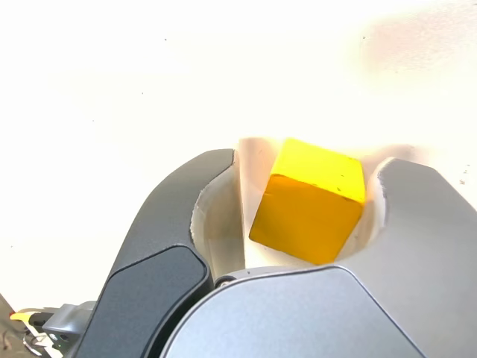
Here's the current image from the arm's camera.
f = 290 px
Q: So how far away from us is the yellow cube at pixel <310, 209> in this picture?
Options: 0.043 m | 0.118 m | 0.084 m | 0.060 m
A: 0.118 m
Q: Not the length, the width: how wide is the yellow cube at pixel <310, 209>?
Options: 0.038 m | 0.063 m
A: 0.038 m
